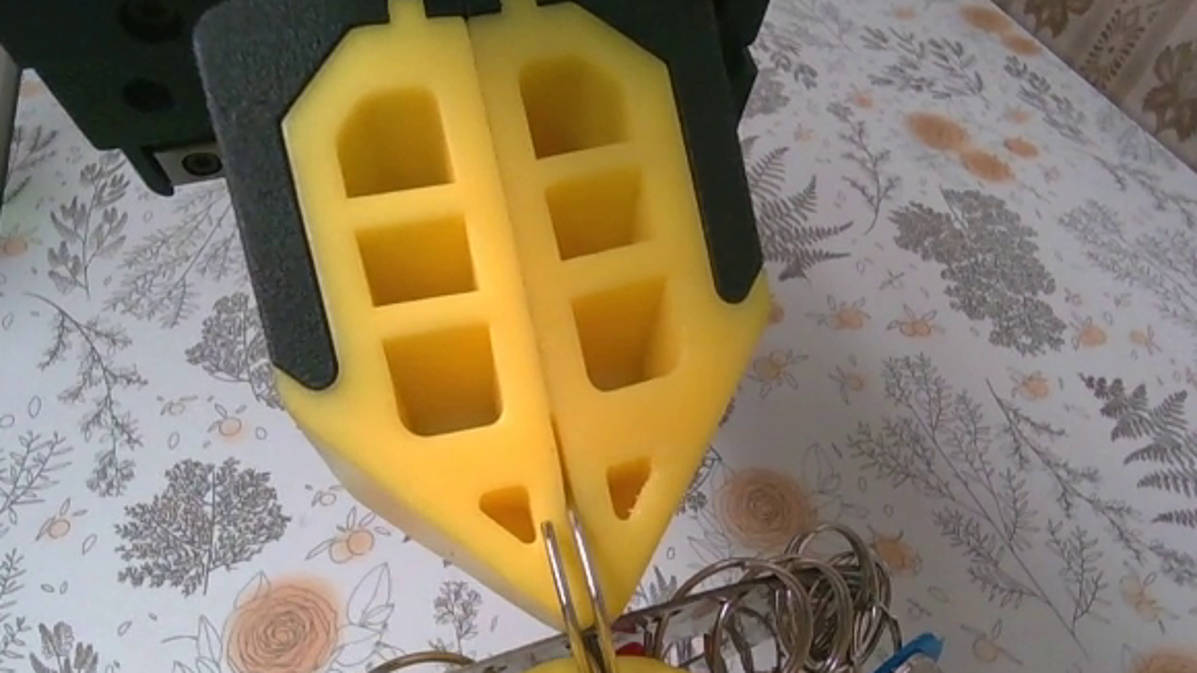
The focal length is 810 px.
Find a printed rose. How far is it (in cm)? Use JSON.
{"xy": [281, 643], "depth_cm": 28.7}
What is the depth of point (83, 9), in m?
0.091
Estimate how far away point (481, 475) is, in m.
0.080
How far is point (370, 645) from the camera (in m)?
0.290
